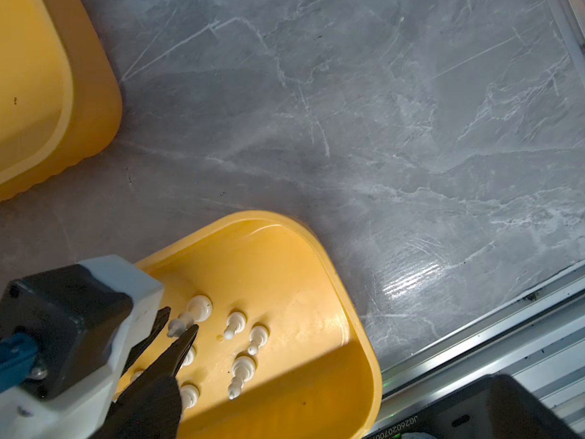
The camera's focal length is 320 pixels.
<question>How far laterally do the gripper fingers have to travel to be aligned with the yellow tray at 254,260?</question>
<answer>Left by 0.062 m.</answer>
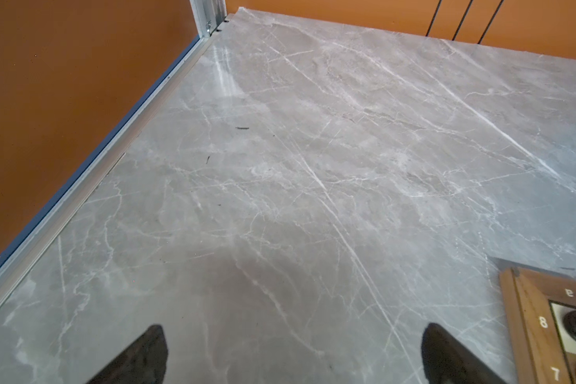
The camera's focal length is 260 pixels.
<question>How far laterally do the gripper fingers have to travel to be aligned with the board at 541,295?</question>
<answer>Right by 0.158 m.</answer>
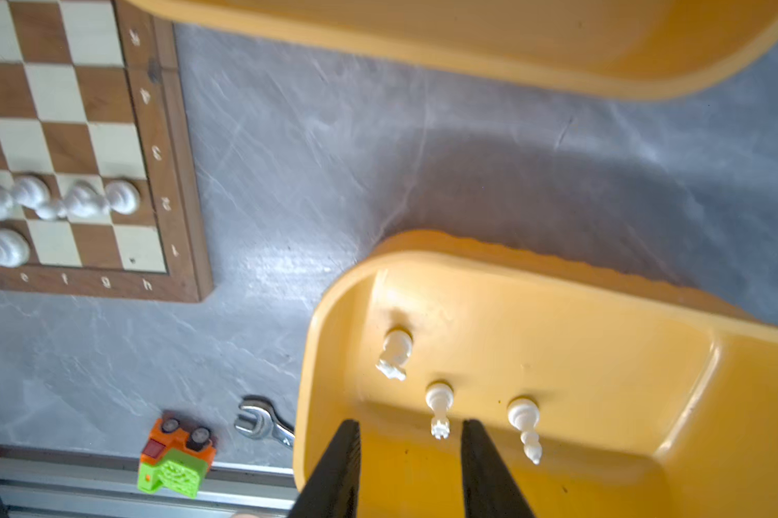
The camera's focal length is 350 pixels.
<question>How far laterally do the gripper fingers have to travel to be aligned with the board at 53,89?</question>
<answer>Left by 0.175 m.</answer>
